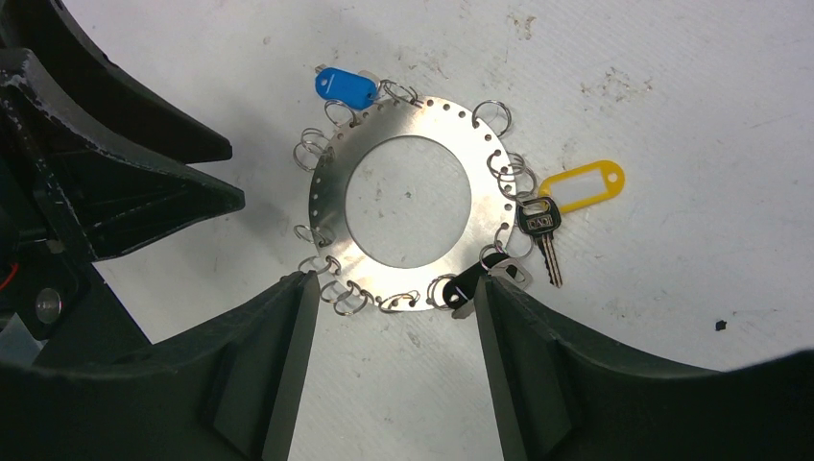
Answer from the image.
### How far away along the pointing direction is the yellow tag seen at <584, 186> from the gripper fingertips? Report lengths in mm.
91 mm.

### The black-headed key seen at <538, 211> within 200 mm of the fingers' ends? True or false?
True.

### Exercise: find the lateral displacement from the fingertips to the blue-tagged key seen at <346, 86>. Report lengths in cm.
Left: 3.7 cm.

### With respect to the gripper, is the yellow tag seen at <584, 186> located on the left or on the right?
Right.

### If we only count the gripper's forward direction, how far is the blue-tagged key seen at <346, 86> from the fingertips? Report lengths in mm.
177 mm.

